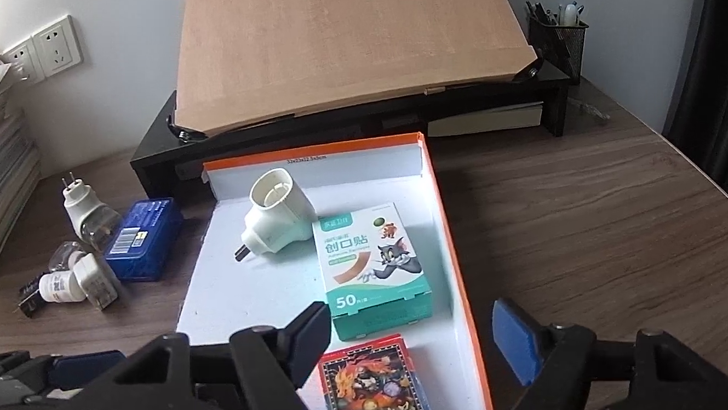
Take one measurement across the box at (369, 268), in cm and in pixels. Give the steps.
Real size ≈ 6.9 cm
Edges: (324, 282), (417, 255)
Size in the image = sqrt((417 - 324)^2 + (282 - 255)^2) = 97 px
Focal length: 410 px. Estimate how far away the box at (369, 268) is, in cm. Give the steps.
Distance from the camera = focal length * real size / size in the image = 410 * 6.9 / 97 = 29.2 cm
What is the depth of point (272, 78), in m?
0.390
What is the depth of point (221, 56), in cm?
39.5
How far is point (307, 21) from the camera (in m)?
0.412
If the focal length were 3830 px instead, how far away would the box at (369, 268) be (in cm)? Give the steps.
Distance from the camera = focal length * real size / size in the image = 3830 * 6.9 / 97 = 272.4 cm
